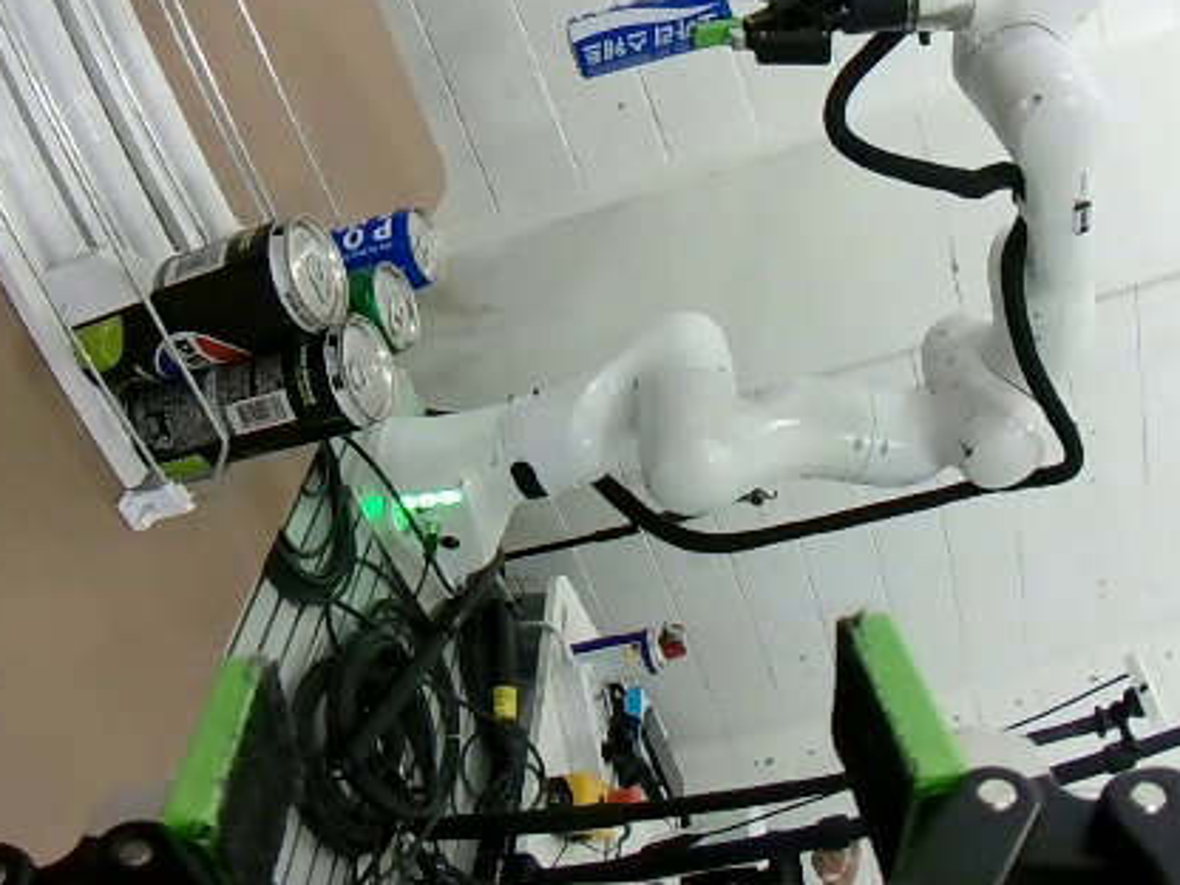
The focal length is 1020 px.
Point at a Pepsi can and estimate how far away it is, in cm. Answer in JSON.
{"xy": [234, 296], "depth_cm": 43.9}
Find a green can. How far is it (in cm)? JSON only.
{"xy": [384, 299], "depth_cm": 54.2}
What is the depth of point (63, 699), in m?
0.410
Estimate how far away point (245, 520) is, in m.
0.601
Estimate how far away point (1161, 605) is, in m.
2.498
